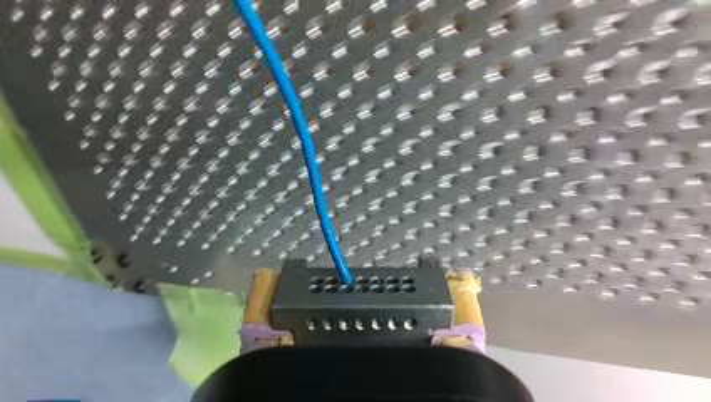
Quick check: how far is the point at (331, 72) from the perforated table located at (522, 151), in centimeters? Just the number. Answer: 9.8
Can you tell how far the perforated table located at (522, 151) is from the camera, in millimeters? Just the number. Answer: 240
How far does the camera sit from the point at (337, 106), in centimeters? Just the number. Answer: 25.4
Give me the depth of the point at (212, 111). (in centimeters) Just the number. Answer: 27.4
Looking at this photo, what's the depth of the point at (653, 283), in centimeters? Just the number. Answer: 27.2
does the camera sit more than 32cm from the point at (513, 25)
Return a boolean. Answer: false
